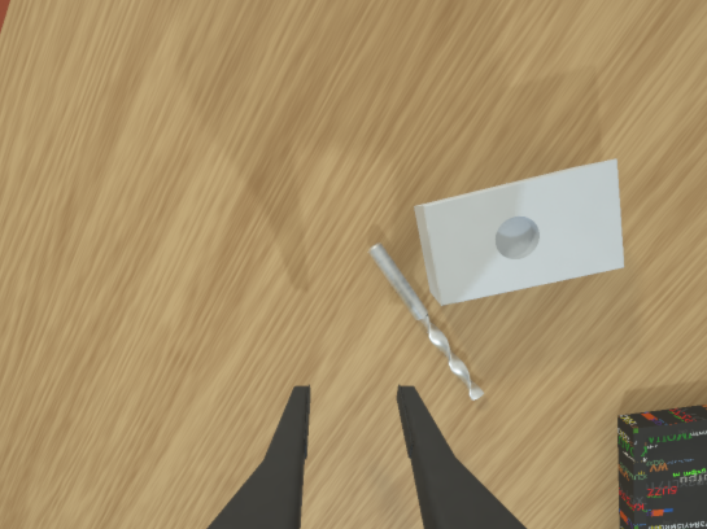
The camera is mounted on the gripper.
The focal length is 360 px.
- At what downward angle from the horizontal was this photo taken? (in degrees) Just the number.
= 81
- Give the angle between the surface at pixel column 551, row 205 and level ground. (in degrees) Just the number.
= 0
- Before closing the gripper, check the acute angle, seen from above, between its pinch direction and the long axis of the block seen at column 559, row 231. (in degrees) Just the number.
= 14
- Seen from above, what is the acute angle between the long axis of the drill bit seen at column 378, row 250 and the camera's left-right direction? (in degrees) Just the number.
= 55
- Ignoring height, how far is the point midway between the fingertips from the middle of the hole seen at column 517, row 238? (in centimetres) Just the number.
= 8
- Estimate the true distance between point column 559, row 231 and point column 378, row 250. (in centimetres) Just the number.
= 6
